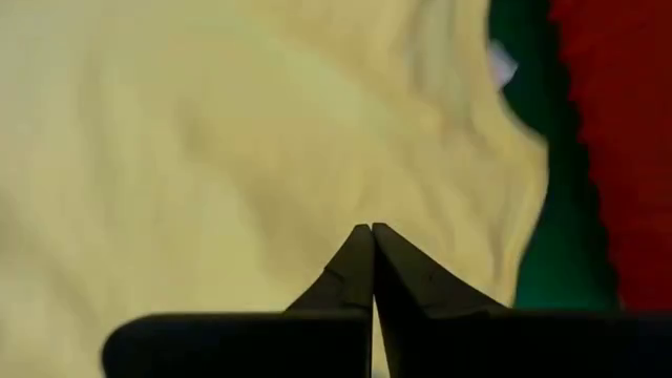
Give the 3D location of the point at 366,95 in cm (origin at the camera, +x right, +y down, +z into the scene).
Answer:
(2.3, -7.1, 25.4)

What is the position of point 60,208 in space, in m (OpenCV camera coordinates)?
(-0.182, 0.012, 0.223)

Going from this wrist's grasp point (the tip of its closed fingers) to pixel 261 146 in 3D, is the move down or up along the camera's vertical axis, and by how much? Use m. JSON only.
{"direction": "up", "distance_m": 0.050}

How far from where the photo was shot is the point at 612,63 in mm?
234

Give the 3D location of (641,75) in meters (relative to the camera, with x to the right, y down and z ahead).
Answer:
(0.198, -0.075, 0.219)

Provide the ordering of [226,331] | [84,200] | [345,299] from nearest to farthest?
[226,331], [345,299], [84,200]

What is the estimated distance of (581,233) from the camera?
0.287 m

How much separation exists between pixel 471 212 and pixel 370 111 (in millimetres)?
112

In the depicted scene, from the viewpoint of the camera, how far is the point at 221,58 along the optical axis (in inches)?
9.56

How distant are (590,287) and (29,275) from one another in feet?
1.388

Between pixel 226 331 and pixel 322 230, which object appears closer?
pixel 226 331

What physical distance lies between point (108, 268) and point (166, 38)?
0.162 m

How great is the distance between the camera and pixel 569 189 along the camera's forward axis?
286 millimetres

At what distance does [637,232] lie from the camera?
252 mm

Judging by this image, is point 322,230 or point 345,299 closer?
point 345,299

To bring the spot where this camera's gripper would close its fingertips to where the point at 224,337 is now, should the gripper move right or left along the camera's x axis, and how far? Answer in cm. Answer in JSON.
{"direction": "left", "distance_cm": 2.2}

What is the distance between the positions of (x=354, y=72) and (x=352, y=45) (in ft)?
0.068

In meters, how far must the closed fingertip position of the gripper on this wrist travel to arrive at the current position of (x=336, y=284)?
0.043

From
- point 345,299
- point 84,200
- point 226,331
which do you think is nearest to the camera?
point 226,331

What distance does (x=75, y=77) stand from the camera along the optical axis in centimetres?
22.7

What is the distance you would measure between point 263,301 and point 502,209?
198mm

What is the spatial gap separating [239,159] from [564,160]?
26.5cm

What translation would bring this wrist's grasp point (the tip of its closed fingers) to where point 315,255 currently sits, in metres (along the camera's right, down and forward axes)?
(-0.025, 0.030, 0.143)

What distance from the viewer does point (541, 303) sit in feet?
0.919

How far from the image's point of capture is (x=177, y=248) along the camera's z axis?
235mm

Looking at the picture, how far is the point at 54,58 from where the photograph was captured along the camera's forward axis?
225 millimetres
